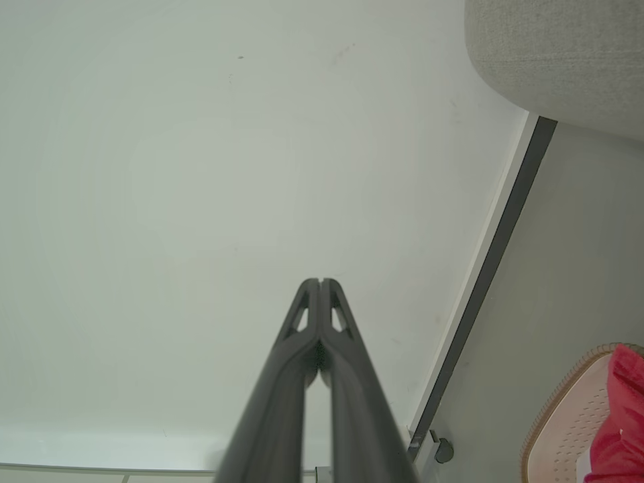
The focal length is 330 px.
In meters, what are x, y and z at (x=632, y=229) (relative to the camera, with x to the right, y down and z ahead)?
(0.464, -0.019, 0.473)

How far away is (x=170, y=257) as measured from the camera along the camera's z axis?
0.71m

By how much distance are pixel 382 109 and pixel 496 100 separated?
210mm

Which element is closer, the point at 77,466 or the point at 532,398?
the point at 532,398

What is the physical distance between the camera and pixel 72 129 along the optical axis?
58.6cm

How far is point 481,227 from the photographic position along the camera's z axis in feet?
2.38

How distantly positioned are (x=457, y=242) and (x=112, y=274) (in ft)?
2.54

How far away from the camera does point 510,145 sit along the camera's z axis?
2.124 feet

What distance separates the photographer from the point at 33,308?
0.75m

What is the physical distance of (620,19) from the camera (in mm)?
175

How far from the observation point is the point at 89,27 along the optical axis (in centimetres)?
52.3

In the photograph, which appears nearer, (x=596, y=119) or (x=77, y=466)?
(x=596, y=119)

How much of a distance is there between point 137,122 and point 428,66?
516 mm

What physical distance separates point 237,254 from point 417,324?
48.7cm

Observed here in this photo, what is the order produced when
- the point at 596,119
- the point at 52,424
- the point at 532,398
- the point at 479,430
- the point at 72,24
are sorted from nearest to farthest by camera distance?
1. the point at 596,119
2. the point at 72,24
3. the point at 532,398
4. the point at 479,430
5. the point at 52,424

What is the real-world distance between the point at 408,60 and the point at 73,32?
0.54 m

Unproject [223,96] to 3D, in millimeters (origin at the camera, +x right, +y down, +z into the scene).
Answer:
(-170, -248, 580)

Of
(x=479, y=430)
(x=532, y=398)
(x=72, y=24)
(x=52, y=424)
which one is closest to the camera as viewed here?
(x=72, y=24)

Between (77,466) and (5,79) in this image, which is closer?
(5,79)

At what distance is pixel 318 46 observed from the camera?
555 millimetres

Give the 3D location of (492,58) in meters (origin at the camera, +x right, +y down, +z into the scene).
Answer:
(0.160, -0.172, 0.315)

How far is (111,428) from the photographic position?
3.164 ft

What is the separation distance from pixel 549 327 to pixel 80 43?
95.7 cm
